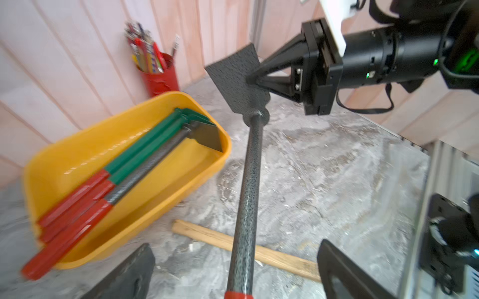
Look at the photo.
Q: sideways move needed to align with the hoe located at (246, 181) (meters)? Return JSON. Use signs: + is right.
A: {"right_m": 0.011}
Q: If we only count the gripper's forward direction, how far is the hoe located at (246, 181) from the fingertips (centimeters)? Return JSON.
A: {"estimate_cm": 7.9}
